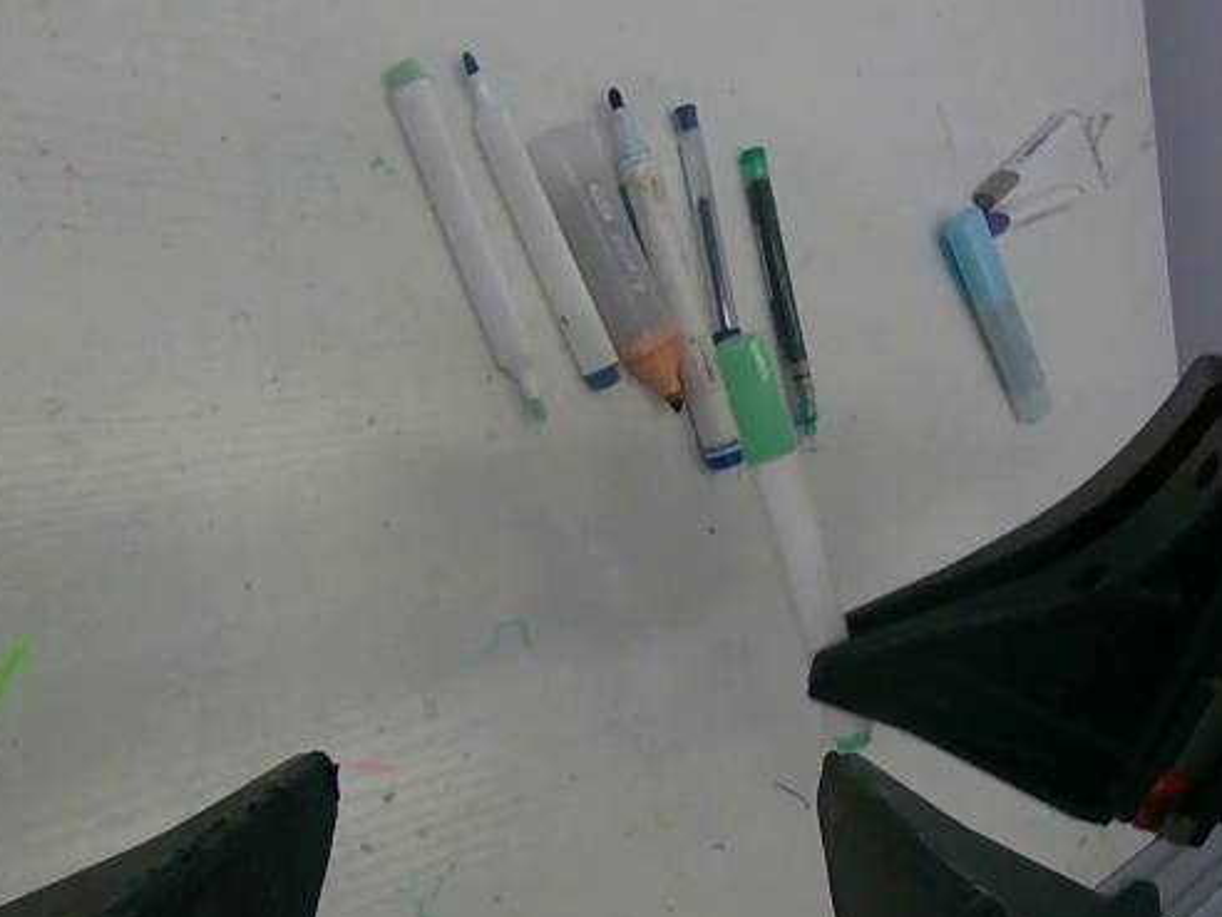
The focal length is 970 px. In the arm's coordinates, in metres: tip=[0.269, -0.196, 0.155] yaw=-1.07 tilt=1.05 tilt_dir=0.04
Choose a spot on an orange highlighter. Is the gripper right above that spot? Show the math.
Orange highlighter: at (572, 165)
Where the gripper would land: (266, 708)
Error right in the image ≈ 0.090 m
Error up in the image ≈ 0.175 m
Image right, in the arm's axes = (cos(yaw), sin(yaw)) = (cos(-1.07), sin(-1.07)) = (0.480, -0.877)
Image up, in the arm's axes = (-sin(yaw), cos(yaw)) = (0.877, 0.480)
Move = error right × image right + error up × image up = 0.090 × (0.480, -0.877) + 0.175 × (0.877, 0.480) = (0.197, 0.005) m
Goal = tip + move = (0.269, -0.196) + (0.197, 0.005) = (0.466, -0.191) m
Distance to move = √(0.197² + 0.005²) = 0.197 m
Lined up (within 0.02 m)? 0.197 ≥ 0.02, so no
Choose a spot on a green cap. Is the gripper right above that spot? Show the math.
Green cap: at (743, 356)
Where the gripper would land: (266, 708)
Error right in the image ≈ 0.078 m
Error up in the image ≈ 0.088 m
Image right, in the arm's axes = (cos(yaw), sin(yaw)) = (cos(-1.07), sin(-1.07)) = (0.480, -0.877)
Image up, in the arm's axes = (-sin(yaw), cos(yaw)) = (0.877, 0.480)
Move = error right × image right + error up × image up = 0.078 × (0.480, -0.877) + 0.088 × (0.877, 0.480) = (0.115, -0.026) m
Goal = tip + move = (0.269, -0.196) + (0.115, -0.026) = (0.384, -0.222) m
Distance to move = √(0.115² + (-0.026)²) = 0.118 m
Lined up (within 0.02 m)? 0.118 ≥ 0.02, so no
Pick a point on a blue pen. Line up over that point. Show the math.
Blue pen: at (969, 244)
Where the gripper would land: (266, 708)
Error right in the image ≈ 0.323 m
Error up in the image ≈ 0.212 m
Image right, in the arm's axes = (cos(yaw), sin(yaw)) = (cos(-1.07), sin(-1.07)) = (0.480, -0.877)
Image up, in the arm's axes = (-sin(yaw), cos(yaw)) = (0.877, 0.480)
Move = error right × image right + error up × image up = 0.323 × (0.480, -0.877) + 0.212 × (0.877, 0.480) = (0.341, -0.182) m
Goal = tip + move = (0.269, -0.196) + (0.341, -0.182) = (0.610, -0.378) m
Distance to move = √(0.341² + (-0.182)²) = 0.387 m
Already lined up (within 0.02 m)? 0.387 ≥ 0.02, so no
